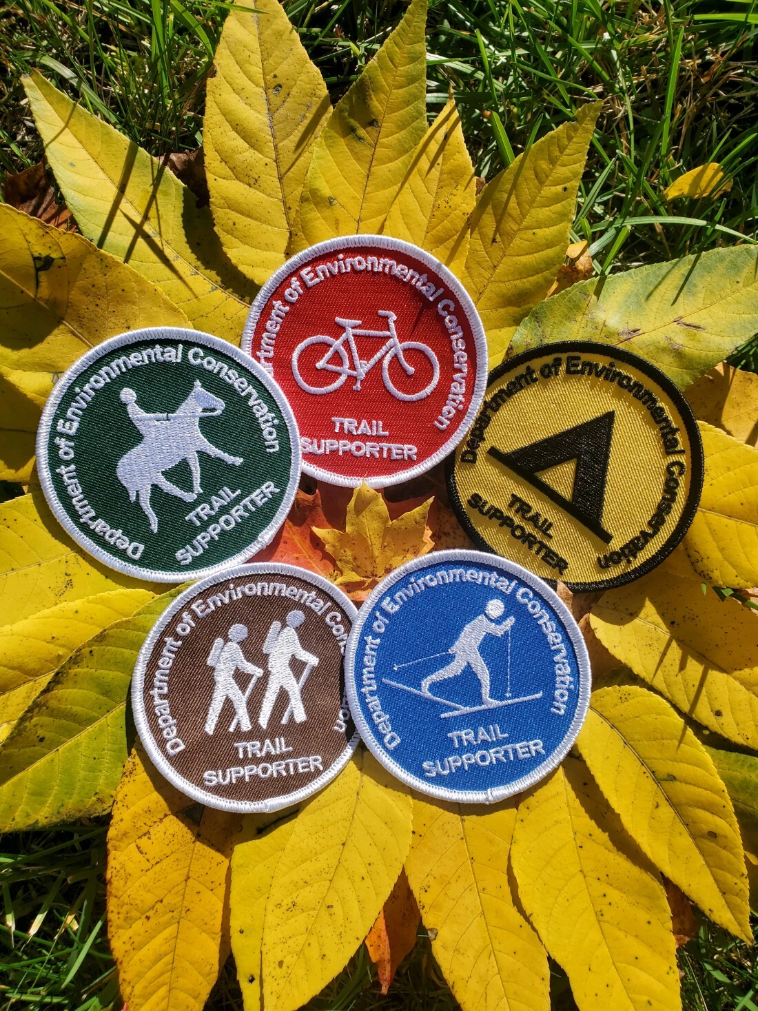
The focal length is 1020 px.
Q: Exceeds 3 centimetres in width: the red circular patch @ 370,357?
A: Yes.
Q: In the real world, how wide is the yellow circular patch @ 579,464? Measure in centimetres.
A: 7.6 centimetres.
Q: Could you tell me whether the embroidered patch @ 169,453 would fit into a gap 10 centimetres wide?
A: Yes.
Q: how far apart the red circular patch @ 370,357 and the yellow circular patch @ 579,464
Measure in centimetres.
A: 7.0 centimetres.
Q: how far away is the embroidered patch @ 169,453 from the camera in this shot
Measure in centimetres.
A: 29.4 centimetres.
